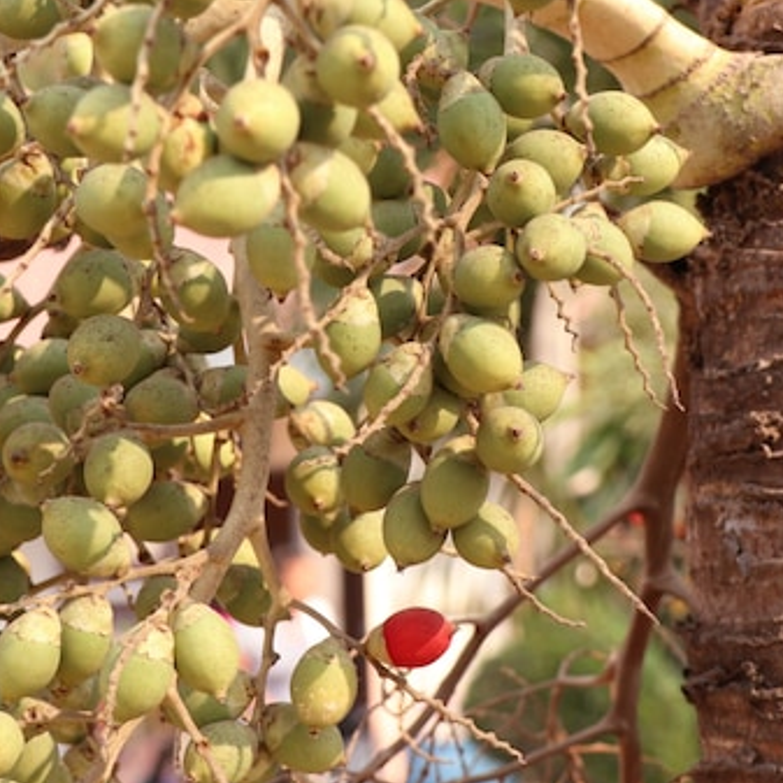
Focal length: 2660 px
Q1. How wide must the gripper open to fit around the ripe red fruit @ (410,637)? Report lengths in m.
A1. approximately 0.018 m

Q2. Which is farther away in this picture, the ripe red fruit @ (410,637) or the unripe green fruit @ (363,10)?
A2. the ripe red fruit

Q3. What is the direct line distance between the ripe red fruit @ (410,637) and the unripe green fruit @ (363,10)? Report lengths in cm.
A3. approximately 21.3 cm

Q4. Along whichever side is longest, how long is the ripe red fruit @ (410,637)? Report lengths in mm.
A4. approximately 28 mm

